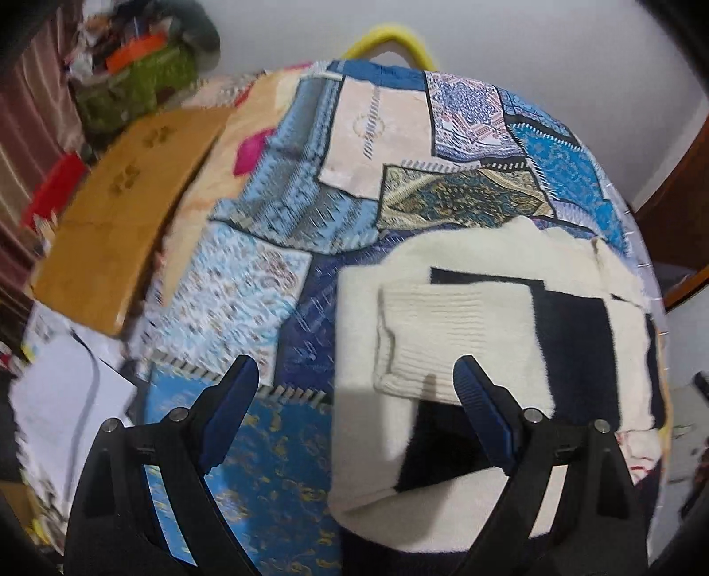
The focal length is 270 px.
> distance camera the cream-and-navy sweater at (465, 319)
Approx. 16.8 centimeters
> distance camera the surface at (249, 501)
Approx. 14.5 centimeters
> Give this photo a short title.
Folded garment awaiting the gripper
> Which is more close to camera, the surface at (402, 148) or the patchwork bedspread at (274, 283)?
The patchwork bedspread at (274, 283)
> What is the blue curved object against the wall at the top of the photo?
The curved object against the wall is yellow, not blue.
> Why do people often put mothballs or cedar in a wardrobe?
They help keep away moths, whose larvae can eat holes in wool and other natural fibres.
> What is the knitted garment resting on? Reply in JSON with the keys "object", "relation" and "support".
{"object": "knitted garment", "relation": "on", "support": "patchwork bedspread"}
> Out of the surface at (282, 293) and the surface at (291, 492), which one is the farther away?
The surface at (282, 293)
